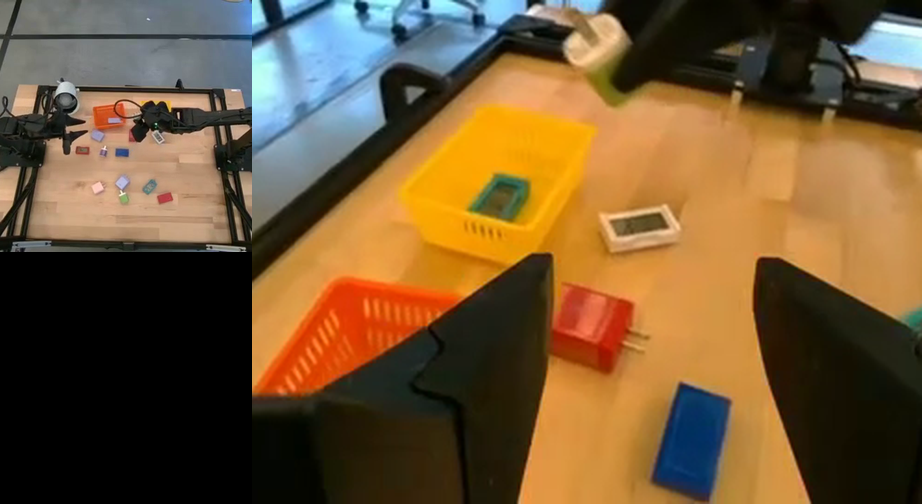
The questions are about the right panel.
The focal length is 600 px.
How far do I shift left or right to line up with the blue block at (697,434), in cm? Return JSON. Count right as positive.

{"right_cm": 4.9}

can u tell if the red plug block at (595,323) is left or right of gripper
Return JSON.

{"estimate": "left"}

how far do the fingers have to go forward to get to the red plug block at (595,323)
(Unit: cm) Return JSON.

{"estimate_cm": 24.8}

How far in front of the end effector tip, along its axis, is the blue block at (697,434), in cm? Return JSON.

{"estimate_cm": 18.2}

